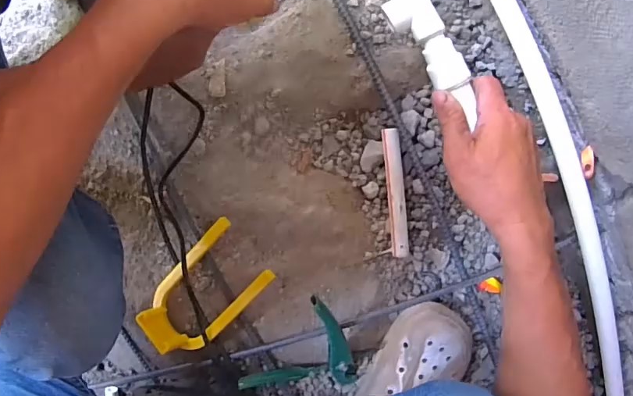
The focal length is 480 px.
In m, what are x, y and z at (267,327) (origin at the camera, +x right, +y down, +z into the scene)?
(-0.062, 0.169, 0.611)

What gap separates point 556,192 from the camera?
56.2 cm

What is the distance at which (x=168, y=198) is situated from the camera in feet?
1.898

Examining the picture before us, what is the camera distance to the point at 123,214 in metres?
0.605

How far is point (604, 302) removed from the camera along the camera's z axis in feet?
1.585

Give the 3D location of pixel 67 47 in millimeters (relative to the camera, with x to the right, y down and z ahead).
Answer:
(-135, -81, 227)

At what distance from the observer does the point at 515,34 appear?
0.448 m

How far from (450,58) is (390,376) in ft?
1.275

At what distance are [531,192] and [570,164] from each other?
0.160 metres

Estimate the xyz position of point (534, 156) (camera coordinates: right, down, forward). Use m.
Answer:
(0.176, -0.031, 0.358)

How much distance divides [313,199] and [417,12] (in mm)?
278

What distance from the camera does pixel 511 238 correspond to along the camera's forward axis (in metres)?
0.343

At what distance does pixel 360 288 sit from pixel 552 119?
311 millimetres

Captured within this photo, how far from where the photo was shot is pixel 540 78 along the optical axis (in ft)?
1.479

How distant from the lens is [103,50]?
0.228 meters

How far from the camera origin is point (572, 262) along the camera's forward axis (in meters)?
0.603

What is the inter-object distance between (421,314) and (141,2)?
18.62 inches
